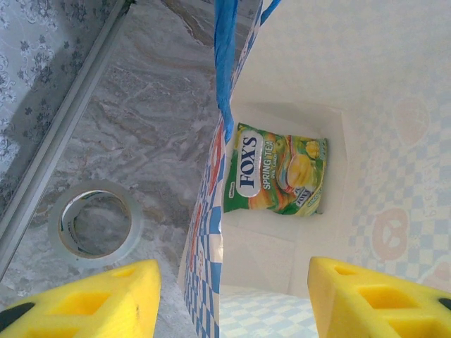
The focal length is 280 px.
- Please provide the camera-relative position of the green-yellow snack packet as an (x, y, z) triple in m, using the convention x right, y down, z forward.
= (0.068, 0.007, 0.396)
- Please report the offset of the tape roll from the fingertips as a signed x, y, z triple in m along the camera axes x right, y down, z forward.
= (-0.190, 0.048, 0.223)
